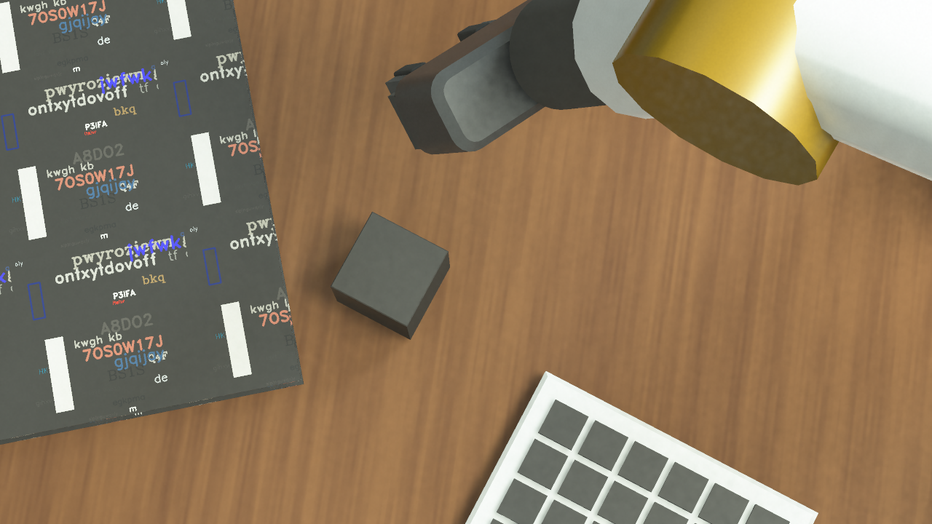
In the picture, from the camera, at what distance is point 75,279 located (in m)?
0.823

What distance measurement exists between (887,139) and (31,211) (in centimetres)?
44.4

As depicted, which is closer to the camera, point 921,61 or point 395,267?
point 921,61

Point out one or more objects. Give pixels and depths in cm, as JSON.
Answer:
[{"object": "block", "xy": [391, 275], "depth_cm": 79.8}]

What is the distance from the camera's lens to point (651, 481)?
800 mm

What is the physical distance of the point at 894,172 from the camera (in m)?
0.842

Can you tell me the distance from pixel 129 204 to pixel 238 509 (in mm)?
142

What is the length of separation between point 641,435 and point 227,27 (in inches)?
10.12

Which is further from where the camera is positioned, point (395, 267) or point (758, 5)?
point (395, 267)

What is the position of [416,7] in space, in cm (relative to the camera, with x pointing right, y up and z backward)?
(-2.2, 11.5, -85.9)

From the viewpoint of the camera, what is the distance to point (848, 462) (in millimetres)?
817

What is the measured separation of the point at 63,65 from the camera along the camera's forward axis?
0.842 metres

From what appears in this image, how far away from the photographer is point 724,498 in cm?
79.8

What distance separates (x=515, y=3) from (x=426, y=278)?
0.473 feet

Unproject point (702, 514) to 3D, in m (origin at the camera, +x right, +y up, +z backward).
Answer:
(0.099, -0.106, -0.797)

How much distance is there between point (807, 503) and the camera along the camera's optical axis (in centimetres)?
81.4

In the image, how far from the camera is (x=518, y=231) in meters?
0.839

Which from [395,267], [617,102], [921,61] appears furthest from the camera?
[395,267]
